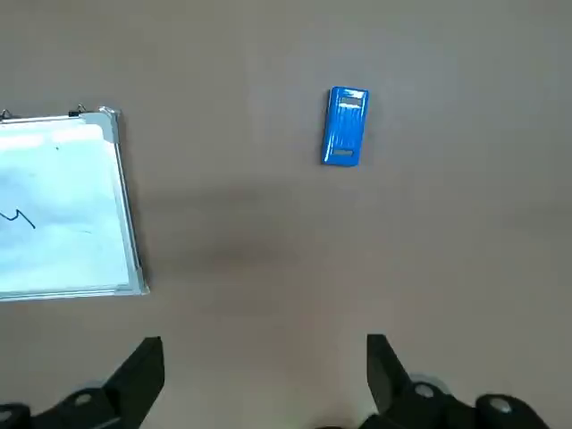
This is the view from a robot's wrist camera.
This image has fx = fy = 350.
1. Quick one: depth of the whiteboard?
The depth is 55.3 centimeters.
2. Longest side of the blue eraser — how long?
It comes to about 10.8 centimeters.
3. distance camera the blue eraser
The camera is 48.7 centimeters from the blue eraser.
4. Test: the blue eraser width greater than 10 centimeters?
no
